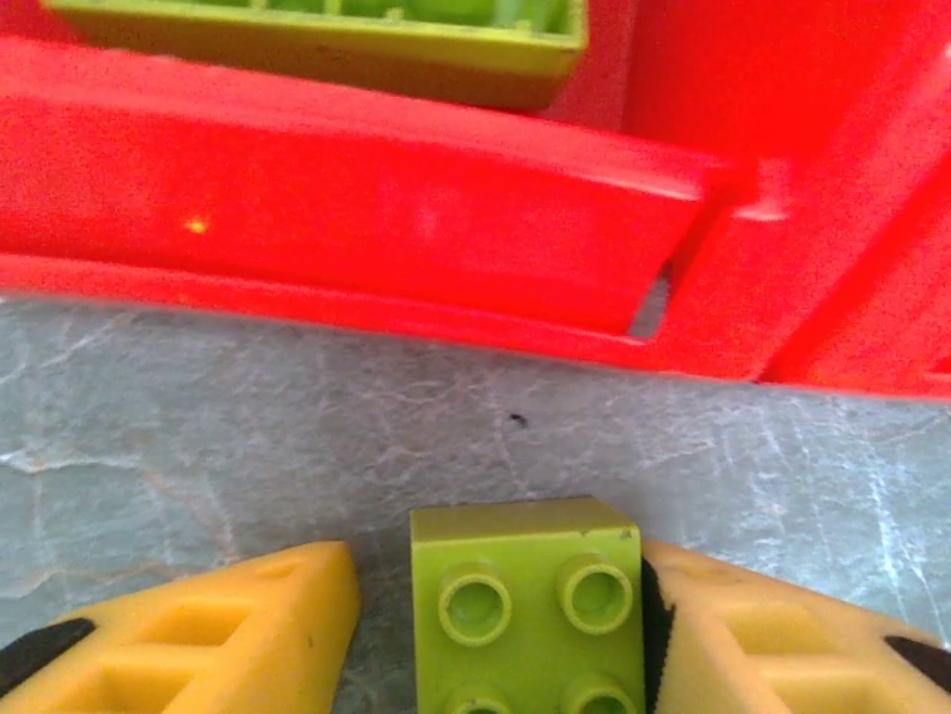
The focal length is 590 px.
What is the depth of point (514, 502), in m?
0.097
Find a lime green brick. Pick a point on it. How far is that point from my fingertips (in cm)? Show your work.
Where the fingertips would meet: at (475, 575), depth ≈ 9.4 cm
Lime green brick: at (526, 588), depth ≈ 7.9 cm
Ahead = object depth - fingertip depth = 7.9 - 9.4 = -1.5 cm
Right of the fingertips ≈ 0.7 cm
Down from the fingertips ≈ -0.4 cm
Total distance = sqrt(ahead^2 + right^2 + down^2) = sqrt((-1.5)^2 + 0.7^2 + (-0.4)^2) = 1.7 cm
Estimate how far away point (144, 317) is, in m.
0.092
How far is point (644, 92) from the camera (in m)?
0.089
